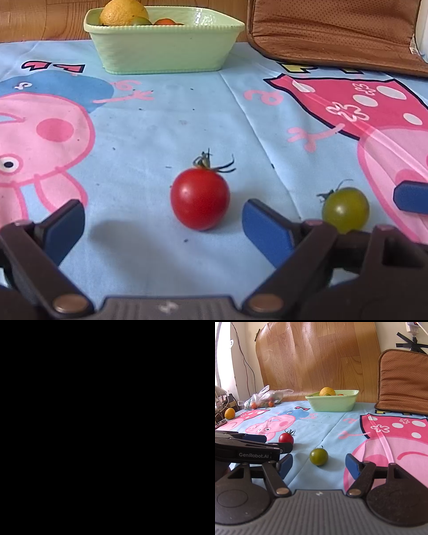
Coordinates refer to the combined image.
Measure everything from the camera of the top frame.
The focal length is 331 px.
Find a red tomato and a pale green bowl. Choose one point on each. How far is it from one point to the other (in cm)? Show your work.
Red tomato: at (199, 199), depth ≈ 14.9 cm
Pale green bowl: at (165, 46), depth ≈ 31.7 cm
Gap in the image plane ≈ 11.5 cm
Depth gap = 31.7 − 14.9 = 16.8 cm
Total distance = √(gap in the image plane² + depth gap²) = √(11.5² + 16.8²) = 20.4 cm
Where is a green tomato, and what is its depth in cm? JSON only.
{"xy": [345, 209], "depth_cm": 14.7}
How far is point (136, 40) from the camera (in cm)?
30.8
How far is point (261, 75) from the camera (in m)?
0.347
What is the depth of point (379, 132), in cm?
24.1
